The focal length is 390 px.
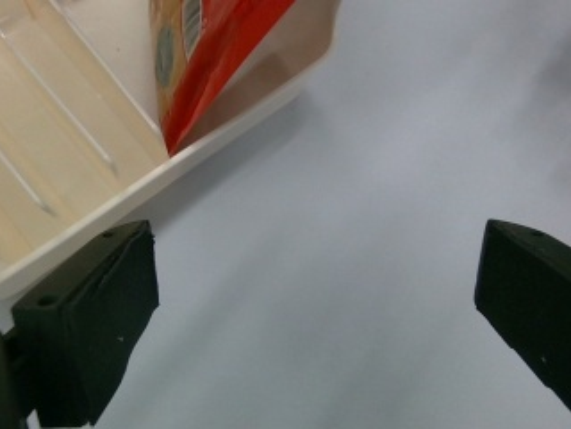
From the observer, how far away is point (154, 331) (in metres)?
0.193

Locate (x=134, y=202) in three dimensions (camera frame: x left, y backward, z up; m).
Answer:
(0.068, -0.174, 0.005)

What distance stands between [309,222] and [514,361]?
0.156 meters

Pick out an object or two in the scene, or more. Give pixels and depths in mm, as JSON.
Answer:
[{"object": "packet", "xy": [207, 63], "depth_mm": 149}, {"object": "tray", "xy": [8, 177], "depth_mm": 188}]

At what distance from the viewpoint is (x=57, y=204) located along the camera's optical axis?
0.627 ft

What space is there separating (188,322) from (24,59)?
16.5 centimetres

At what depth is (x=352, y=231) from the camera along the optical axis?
23.4 centimetres

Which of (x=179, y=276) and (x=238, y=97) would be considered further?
(x=238, y=97)

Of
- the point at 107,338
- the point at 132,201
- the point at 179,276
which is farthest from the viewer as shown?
the point at 179,276

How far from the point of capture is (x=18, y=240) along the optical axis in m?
0.183

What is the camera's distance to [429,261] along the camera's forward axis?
0.796 ft

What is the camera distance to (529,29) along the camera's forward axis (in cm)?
31.5

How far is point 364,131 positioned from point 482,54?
126mm

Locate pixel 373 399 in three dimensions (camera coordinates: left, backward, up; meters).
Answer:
(-0.049, -0.214, -0.102)

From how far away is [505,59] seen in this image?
0.983ft

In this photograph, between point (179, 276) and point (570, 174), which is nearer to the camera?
point (179, 276)

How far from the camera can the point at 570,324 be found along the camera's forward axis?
0.070 metres

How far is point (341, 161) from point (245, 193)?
0.065 m
